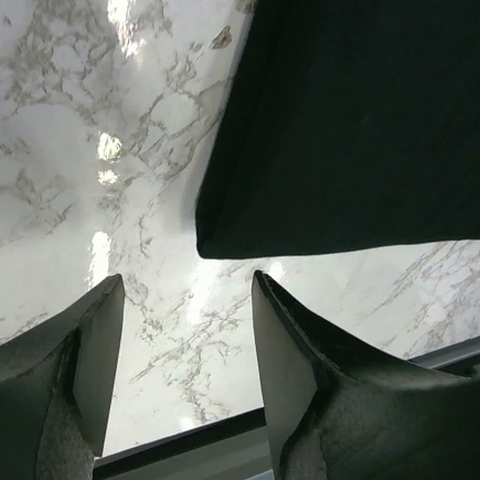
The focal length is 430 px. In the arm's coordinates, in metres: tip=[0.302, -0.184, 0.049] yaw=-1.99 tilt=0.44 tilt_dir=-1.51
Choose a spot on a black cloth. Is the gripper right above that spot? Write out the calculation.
Black cloth: pixel (379, 125)
Going straight down, the gripper lands at: (149, 219)
Offset right in the picture ≈ 0.093 m
Offset up in the picture ≈ 0.032 m
Picture right, in the arm's axes = (cos(yaw), sin(yaw)) = (cos(-1.99), sin(-1.99)) = (-0.407, -0.913)
Picture up, in the arm's axes = (-sin(yaw), cos(yaw)) = (0.913, -0.407)
Move = offset right × picture right + offset up × picture up = 0.093 × (-0.407, -0.913) + 0.032 × (0.913, -0.407) = (-0.009, -0.098) m
Target = tip + move = (0.302, -0.184) + (-0.009, -0.098) = (0.293, -0.282) m
Length of the move = √((-0.009)² + (-0.098)²) = 0.098 m
Lined up (within 0.02 m)? 0.098 ≥ 0.02, so no
